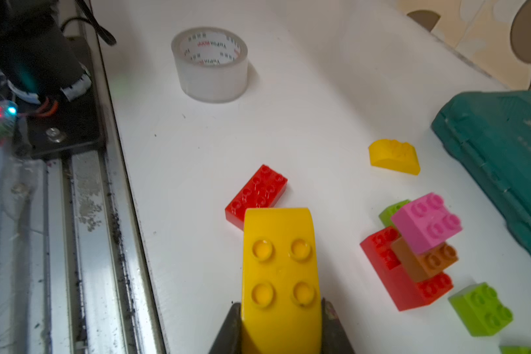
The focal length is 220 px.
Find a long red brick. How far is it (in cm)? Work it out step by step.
Location: (256, 195)
Edges: (234, 225), (278, 173)
Apparent size = √((278 − 234)² + (225 − 173)²) = 68 px
True size ≈ 6.5 cm
Depth = focal length × true size / apparent size = 220 × 6.5 / 68 = 21.0 cm
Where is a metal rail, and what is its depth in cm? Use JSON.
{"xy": [97, 238], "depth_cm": 18.6}
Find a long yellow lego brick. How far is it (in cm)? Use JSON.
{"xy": [281, 272], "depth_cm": 9.0}
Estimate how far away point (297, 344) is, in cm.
8.3
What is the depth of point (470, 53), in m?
0.531
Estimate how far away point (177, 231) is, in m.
0.201
